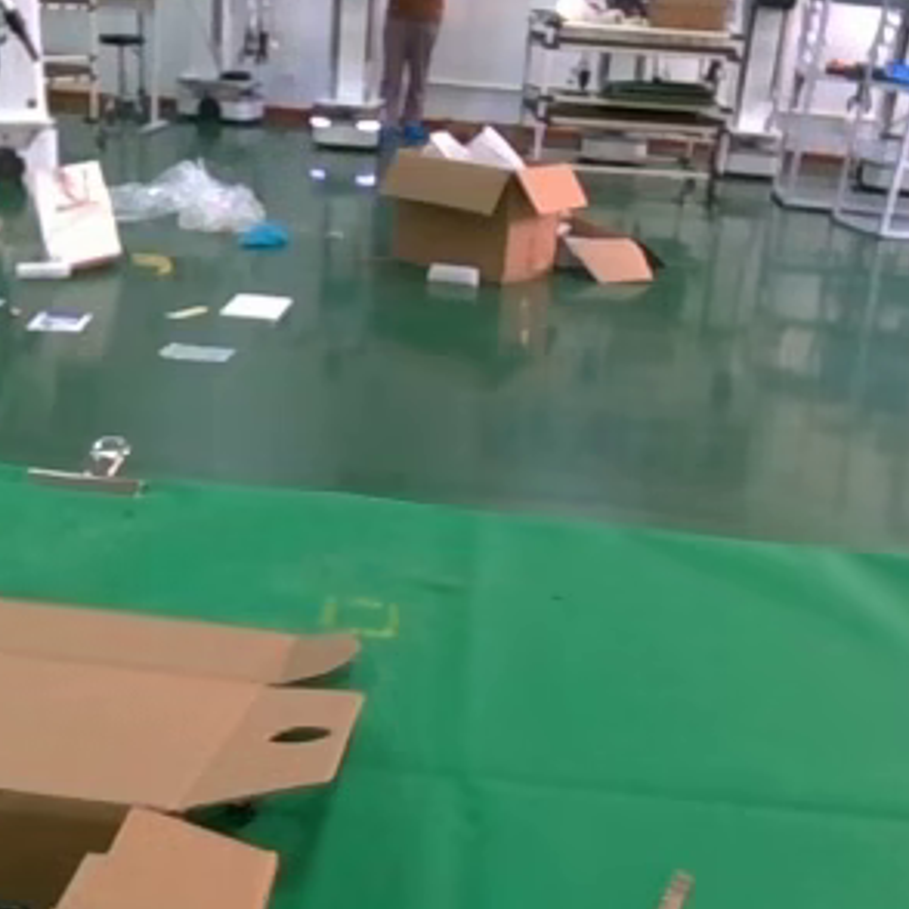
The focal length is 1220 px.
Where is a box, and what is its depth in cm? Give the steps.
Position in the image: (465, 211)
Edge pixels: (395, 212), (558, 227)
Size in pixels = √((558 − 395)² + (227 − 212)²) = 164 px
Actual size ≈ 55.9 cm
Distance = focal length × actual size / size in pixels = 1220 × 55.9 / 164 = 415.8 cm
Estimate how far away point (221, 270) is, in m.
3.958
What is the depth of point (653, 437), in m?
2.979
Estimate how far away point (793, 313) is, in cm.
393.4
